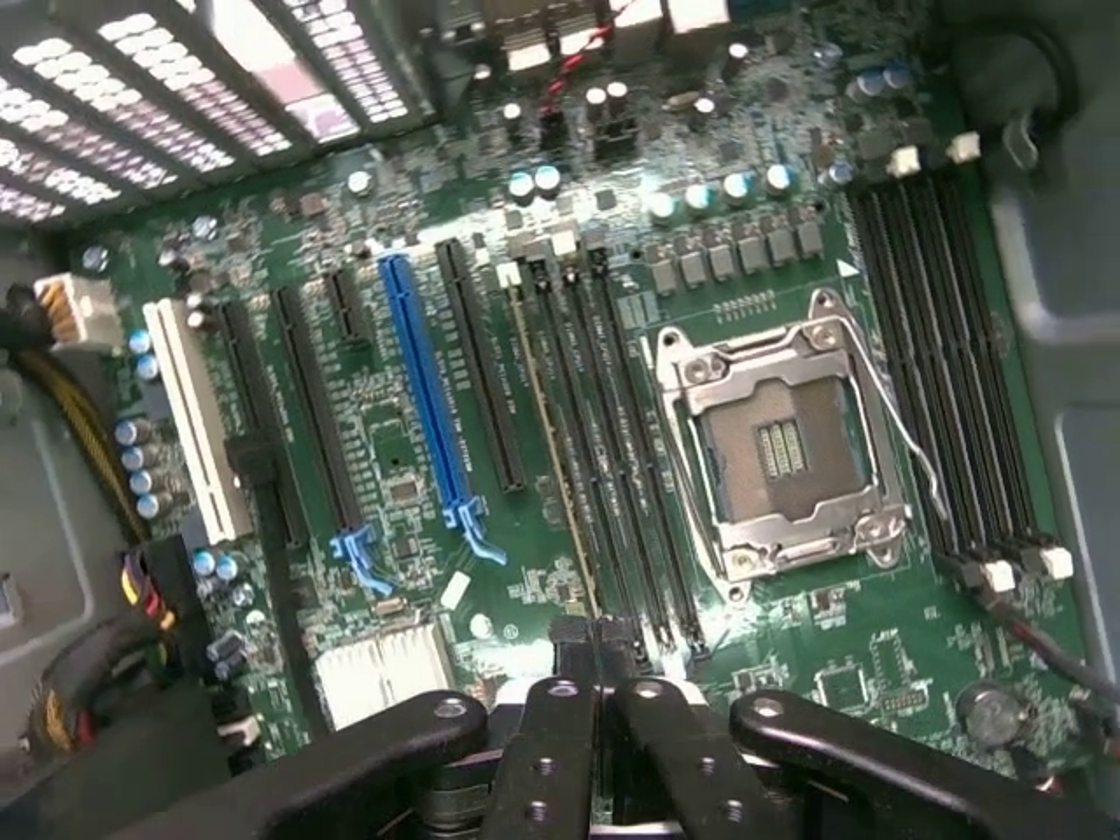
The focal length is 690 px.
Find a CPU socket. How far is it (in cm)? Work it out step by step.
Position in the image: (779, 415)
Edge pixels: (767, 332), (824, 561)
Span in pixels = √((824 - 767)² + (561 - 332)²) = 236 px
Real span ≈ 8.4 cm
Distance = focal length × real span / span in pixels = 690 × 8.4 / 236 = 24.6 cm
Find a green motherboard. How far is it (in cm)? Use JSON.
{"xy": [550, 298], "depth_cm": 24.1}
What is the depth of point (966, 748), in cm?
25.3
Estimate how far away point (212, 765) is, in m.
0.227
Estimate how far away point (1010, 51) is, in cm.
21.6
